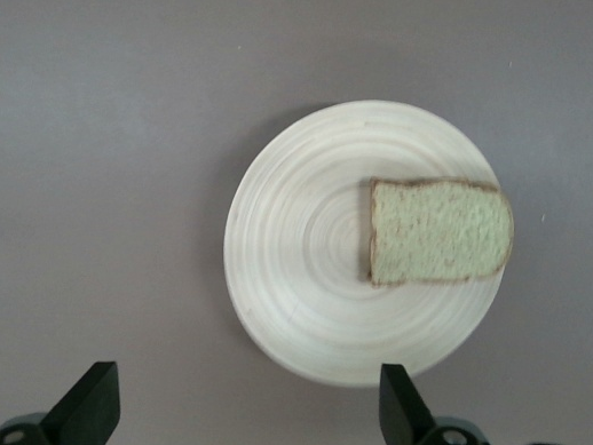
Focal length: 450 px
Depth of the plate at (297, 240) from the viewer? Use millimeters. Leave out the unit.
481
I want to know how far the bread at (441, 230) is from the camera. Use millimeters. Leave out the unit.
471
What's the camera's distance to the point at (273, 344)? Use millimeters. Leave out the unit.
481
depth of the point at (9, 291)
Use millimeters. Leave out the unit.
460
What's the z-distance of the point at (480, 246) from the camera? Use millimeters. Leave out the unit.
469
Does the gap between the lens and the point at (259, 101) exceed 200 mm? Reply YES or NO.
YES
